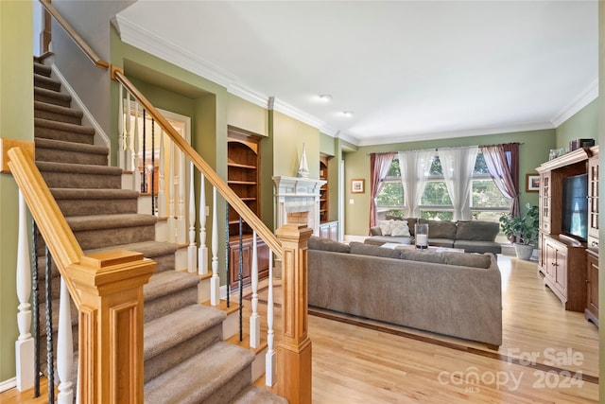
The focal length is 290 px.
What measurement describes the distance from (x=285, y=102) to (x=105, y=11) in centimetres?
272

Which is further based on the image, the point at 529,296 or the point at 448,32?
the point at 529,296

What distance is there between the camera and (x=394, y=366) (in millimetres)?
2385

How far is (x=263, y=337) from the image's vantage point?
2566 mm

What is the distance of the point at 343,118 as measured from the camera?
589cm

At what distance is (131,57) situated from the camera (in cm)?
285

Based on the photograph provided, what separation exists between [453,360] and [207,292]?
6.90 feet

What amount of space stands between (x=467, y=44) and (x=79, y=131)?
3.92m

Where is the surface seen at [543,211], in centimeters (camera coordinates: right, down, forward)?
(389, 15, 476)

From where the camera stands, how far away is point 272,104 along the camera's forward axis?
479 centimetres

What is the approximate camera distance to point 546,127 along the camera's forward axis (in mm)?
6180

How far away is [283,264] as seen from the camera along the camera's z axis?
176cm

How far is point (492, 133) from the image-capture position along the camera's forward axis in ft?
22.0

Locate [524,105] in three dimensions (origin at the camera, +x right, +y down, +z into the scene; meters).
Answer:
(3.77, -1.64, 5.01)

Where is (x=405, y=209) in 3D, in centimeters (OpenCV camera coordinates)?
(264, 19, 759)

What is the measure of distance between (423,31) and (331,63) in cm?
105

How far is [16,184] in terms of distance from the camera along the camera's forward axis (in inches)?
57.8

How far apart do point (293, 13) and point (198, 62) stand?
1.41m

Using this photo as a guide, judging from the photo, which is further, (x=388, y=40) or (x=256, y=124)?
(x=256, y=124)

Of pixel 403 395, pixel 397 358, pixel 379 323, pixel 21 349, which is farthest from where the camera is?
pixel 379 323

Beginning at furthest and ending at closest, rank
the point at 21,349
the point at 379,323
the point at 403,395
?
the point at 379,323 → the point at 403,395 → the point at 21,349

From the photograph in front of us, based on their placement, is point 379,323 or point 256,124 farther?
point 256,124

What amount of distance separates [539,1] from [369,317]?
10.5ft
